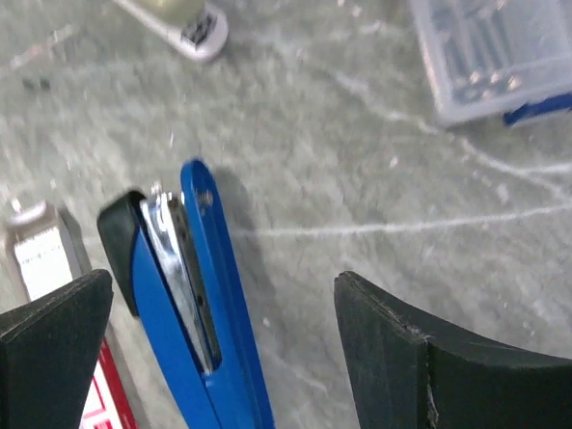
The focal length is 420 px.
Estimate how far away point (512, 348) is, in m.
0.08
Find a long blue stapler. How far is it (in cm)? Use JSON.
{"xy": [163, 230], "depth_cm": 21.7}
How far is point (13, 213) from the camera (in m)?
0.26
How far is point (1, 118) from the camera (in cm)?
26.7
